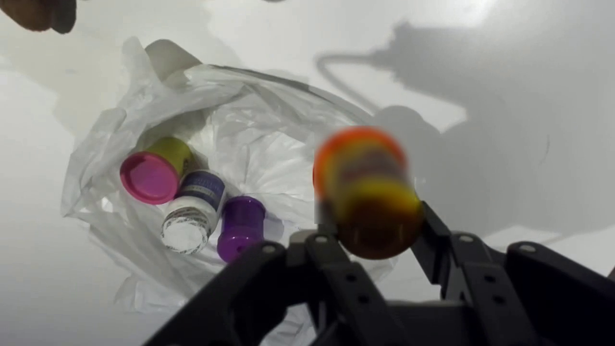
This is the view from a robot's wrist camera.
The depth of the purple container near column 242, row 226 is 0.335 meters.
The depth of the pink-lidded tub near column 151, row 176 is 0.311 meters.
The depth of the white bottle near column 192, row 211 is 0.299 meters.
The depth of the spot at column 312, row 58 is 0.303 meters.
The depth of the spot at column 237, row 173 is 0.358 meters.
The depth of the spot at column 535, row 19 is 0.277 meters.
